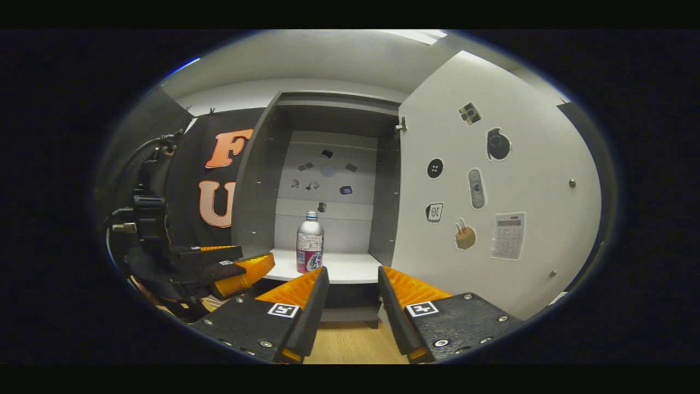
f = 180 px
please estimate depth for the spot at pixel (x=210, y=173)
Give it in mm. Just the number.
646
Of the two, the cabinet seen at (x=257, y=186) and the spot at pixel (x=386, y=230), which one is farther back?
spot at pixel (x=386, y=230)
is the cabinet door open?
yes, it's open
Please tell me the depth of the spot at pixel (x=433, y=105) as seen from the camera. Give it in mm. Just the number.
244
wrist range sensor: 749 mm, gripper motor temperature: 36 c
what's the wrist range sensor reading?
749 mm
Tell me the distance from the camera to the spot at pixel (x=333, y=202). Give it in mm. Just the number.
567
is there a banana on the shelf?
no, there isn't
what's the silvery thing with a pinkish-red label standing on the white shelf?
a bottle
